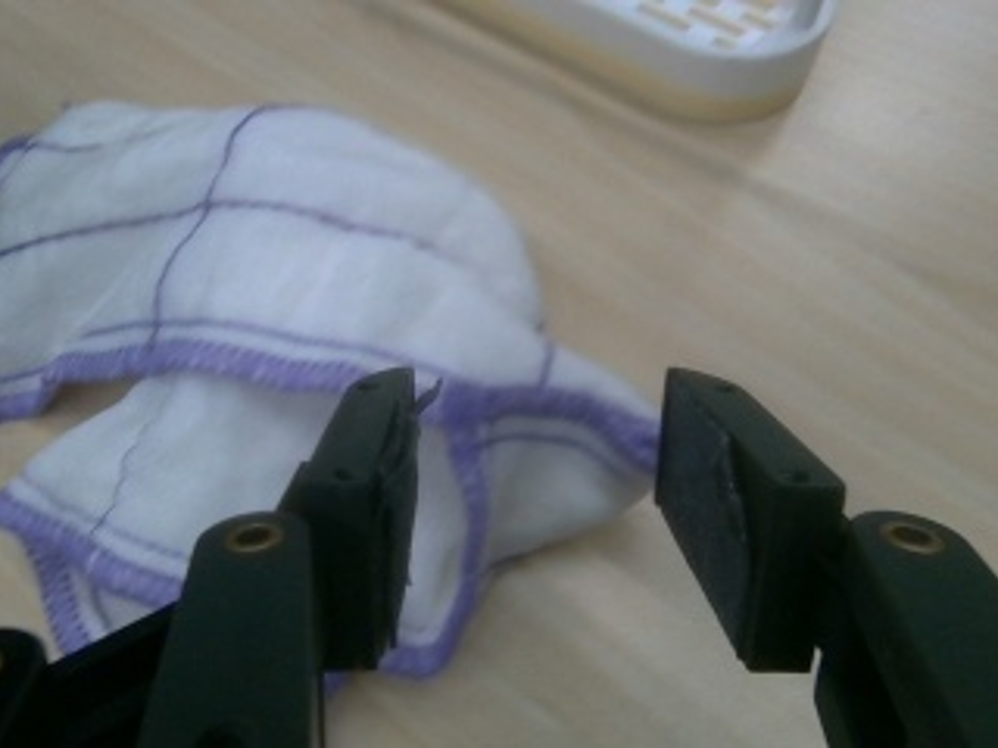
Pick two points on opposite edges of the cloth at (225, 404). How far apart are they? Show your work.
Actual span ≈ 14.5 cm
Endpoints: (27, 554), (495, 201)
Span in the image = √((495 − 27)² + (554 − 201)²) = 586 px
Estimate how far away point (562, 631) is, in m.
0.15
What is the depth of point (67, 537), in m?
0.14
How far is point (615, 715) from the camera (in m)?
0.14
